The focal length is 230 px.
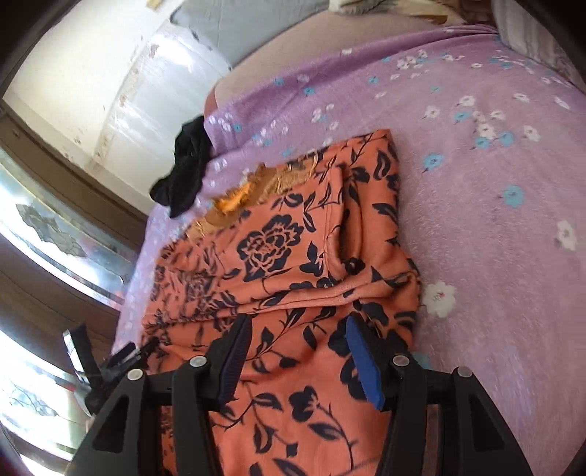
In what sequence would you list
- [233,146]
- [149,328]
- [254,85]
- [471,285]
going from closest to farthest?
[471,285], [149,328], [254,85], [233,146]

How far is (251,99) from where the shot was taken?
0.43 metres

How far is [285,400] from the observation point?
0.441ft

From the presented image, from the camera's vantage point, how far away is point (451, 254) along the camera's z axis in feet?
0.41

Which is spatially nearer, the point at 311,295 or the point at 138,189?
the point at 311,295

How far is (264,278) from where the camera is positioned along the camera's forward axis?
0.19 meters

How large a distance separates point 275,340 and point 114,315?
3.679ft

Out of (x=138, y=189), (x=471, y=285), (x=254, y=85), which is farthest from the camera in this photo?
(x=138, y=189)

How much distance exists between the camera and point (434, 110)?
0.19 metres

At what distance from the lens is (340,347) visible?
0.431ft

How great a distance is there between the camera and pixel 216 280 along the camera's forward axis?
0.25 metres

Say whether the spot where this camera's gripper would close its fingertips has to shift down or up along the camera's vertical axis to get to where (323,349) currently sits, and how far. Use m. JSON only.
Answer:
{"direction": "down", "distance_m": 0.024}

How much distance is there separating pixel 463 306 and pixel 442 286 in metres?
0.02

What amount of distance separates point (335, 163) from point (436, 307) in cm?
17.4

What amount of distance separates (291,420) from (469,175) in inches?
9.09

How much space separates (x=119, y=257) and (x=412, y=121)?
1321mm

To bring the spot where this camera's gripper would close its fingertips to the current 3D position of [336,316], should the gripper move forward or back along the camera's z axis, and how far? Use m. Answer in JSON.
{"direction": "forward", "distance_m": 0.022}

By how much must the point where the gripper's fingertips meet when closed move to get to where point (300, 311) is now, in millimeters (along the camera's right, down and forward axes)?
(1, 6, 46)

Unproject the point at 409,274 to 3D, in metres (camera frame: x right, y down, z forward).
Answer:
(0.070, 0.011, 0.128)

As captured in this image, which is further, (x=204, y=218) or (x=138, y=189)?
(x=138, y=189)

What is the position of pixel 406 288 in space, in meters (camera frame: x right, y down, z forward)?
(0.068, 0.019, 0.128)

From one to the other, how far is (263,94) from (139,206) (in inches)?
42.78

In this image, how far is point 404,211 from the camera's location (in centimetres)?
16.6

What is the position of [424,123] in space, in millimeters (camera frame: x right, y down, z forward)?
(146, -153, 193)

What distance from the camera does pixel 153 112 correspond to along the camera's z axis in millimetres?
1220

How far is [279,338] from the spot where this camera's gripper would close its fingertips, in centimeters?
4.4
